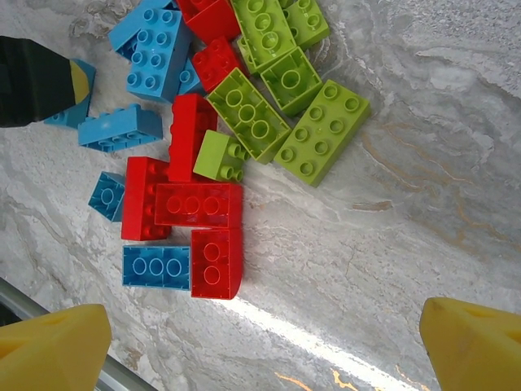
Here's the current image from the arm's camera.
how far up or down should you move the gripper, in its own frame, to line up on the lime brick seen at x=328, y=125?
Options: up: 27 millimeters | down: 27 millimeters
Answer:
up: 27 millimeters
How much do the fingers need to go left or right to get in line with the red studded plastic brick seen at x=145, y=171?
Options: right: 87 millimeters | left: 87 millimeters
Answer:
left: 87 millimeters
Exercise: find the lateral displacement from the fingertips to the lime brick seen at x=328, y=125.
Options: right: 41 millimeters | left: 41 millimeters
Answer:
right: 41 millimeters
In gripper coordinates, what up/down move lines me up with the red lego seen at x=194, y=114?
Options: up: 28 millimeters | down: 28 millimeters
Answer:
up: 28 millimeters
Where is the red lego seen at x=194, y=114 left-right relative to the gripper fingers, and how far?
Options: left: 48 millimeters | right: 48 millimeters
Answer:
left: 48 millimeters
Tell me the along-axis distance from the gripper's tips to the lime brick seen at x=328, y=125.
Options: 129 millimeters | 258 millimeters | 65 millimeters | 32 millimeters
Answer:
129 millimeters
